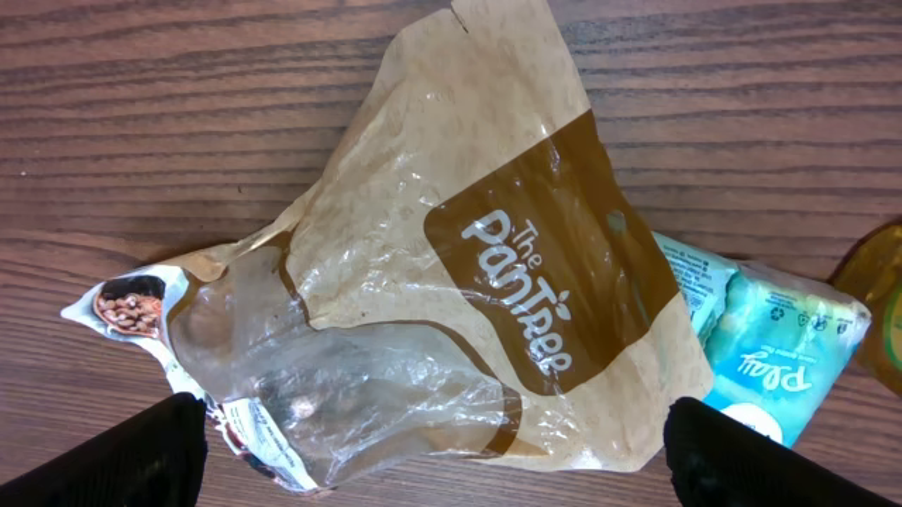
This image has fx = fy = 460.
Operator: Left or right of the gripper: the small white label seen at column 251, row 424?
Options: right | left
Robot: left
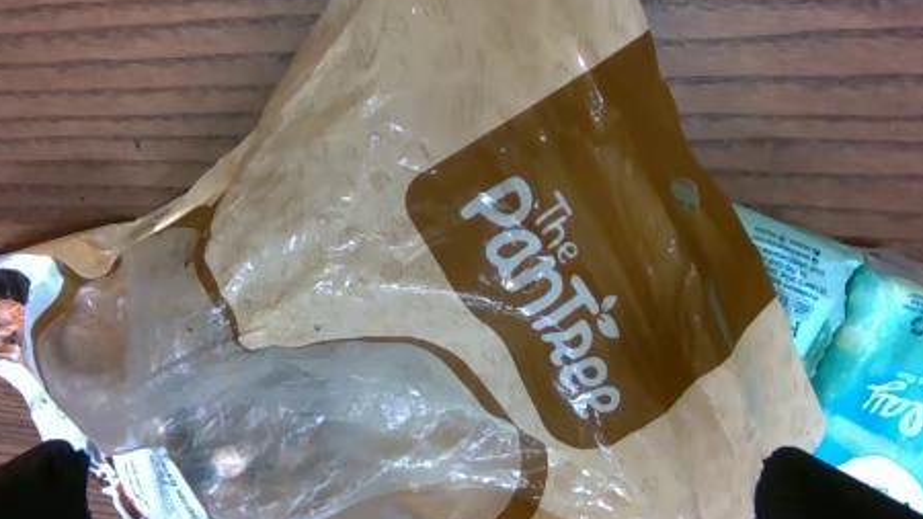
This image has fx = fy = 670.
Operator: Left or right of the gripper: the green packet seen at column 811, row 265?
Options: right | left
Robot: right
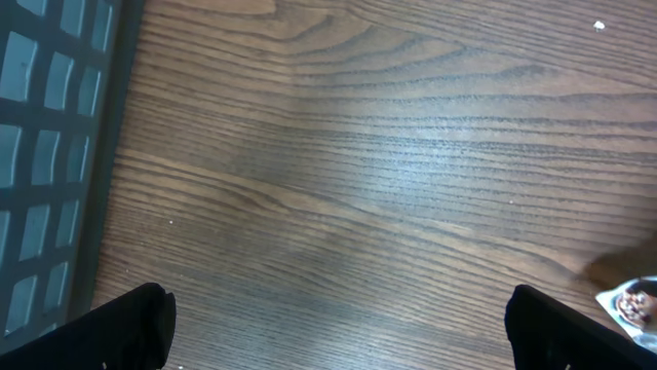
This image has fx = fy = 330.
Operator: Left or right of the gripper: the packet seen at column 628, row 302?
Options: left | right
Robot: right
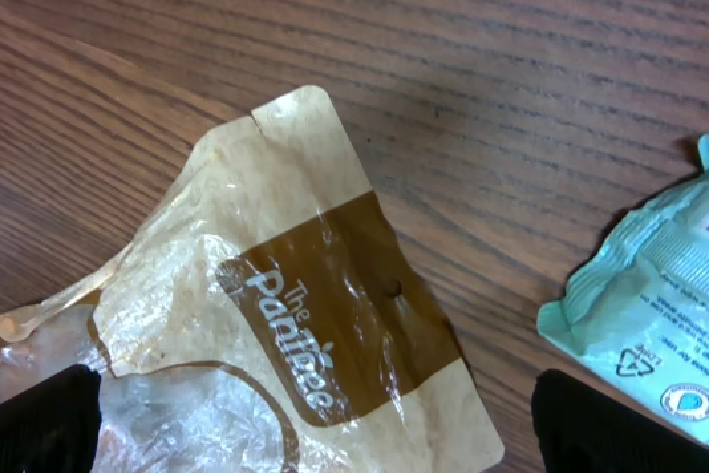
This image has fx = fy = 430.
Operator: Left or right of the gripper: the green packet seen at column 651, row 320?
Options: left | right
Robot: right
